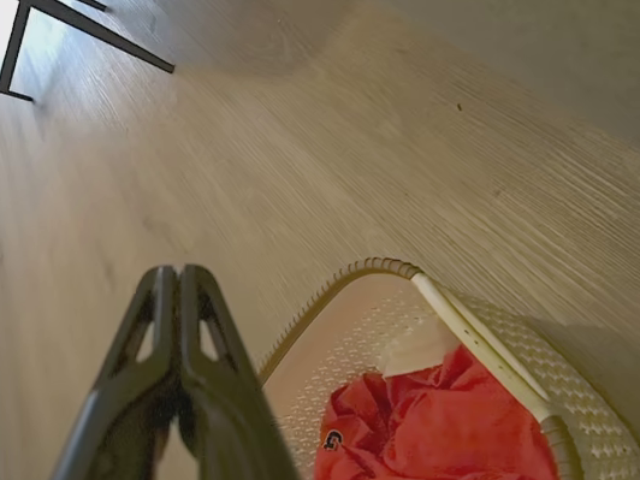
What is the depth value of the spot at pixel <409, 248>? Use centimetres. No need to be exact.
Around 61 cm.
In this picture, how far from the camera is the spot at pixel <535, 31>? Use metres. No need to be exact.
Depth: 0.23 m.
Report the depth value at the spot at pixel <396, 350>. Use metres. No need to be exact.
Close to 0.52 m.
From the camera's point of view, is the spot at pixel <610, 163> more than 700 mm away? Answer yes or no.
No
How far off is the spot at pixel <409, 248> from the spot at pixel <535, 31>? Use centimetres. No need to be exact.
Straight line: 39 cm.
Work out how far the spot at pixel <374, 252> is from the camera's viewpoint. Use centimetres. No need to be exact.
Depth: 65 cm.
